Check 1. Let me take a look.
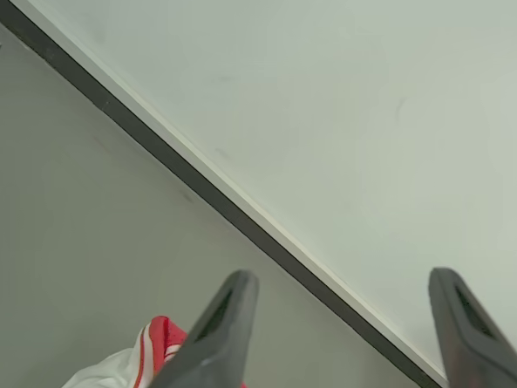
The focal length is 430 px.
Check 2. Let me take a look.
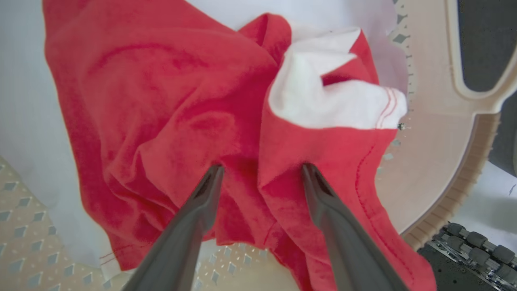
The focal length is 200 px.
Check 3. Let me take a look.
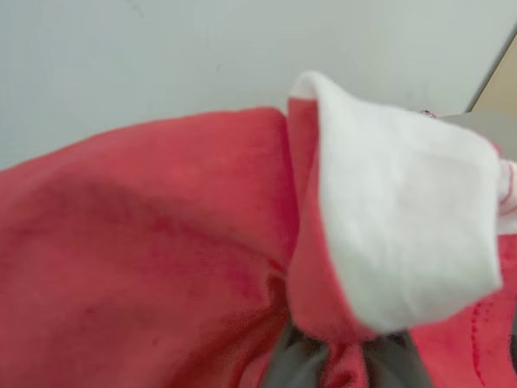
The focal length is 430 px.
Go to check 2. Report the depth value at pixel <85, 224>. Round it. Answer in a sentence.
Relative to the camera, pixel <85, 224> sits at a depth of 14 centimeters.
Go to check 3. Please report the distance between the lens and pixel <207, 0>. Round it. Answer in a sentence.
Pixel <207, 0> has a depth from the camera of 71 centimeters.
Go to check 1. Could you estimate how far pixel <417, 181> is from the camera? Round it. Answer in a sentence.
Pixel <417, 181> appears at a camera distance of 66 centimeters.
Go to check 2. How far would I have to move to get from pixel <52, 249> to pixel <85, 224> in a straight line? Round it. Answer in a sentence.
A straight line from pixel <52, 249> to pixel <85, 224> would be 2 centimeters long.
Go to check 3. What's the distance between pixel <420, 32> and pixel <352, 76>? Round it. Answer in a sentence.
As the crow flies, pixel <420, 32> to pixel <352, 76> is 25 centimeters.
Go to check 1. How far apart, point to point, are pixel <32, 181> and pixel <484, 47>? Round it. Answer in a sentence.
A straight line from pixel <32, 181> to pixel <484, 47> would be 62 centimeters long.
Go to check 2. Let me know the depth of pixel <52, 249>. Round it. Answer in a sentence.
Pixel <52, 249> lies at roughly 12 centimeters from the camera.
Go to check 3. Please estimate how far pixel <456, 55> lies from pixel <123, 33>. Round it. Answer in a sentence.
The estimated distance from pixel <123, 33> to pixel <456, 55> is 106 centimeters.
